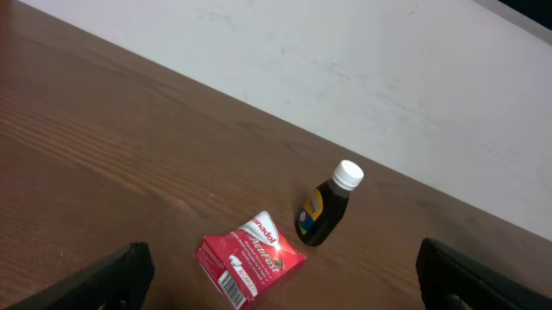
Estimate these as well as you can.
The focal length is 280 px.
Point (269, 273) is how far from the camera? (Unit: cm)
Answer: 25.1 centimetres.
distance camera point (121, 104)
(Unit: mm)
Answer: Depth: 419 millimetres.
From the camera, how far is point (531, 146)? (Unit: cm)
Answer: Point (531, 146) sits about 59.4 centimetres away.
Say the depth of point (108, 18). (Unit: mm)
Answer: I'd say 549 millimetres.
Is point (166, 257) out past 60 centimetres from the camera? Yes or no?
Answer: no
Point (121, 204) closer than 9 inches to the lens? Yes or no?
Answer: no
